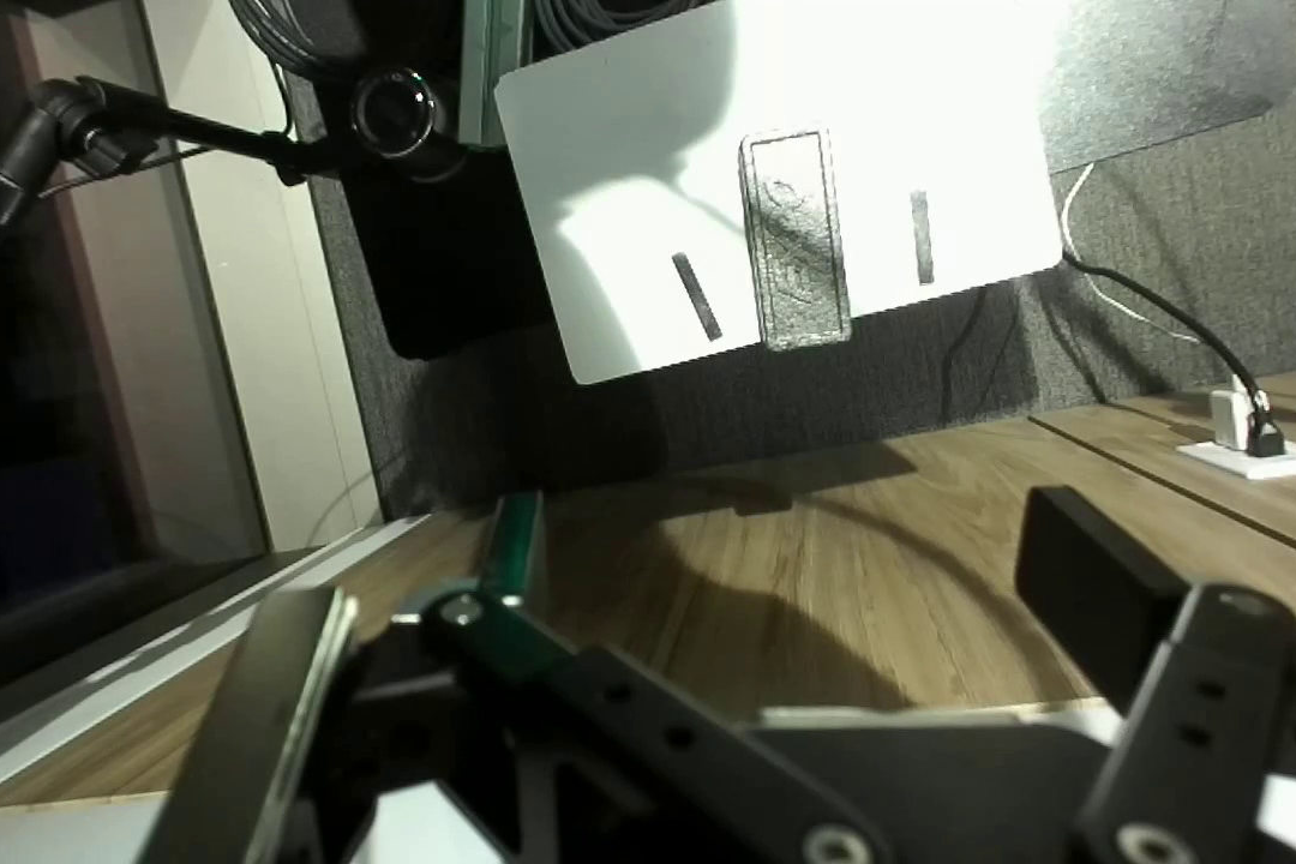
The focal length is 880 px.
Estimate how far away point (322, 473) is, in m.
1.552
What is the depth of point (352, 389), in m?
1.499
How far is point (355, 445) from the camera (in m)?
1.536
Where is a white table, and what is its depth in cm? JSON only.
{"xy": [630, 142], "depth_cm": 54.6}
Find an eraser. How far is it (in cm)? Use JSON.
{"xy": [796, 240], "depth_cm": 50.6}
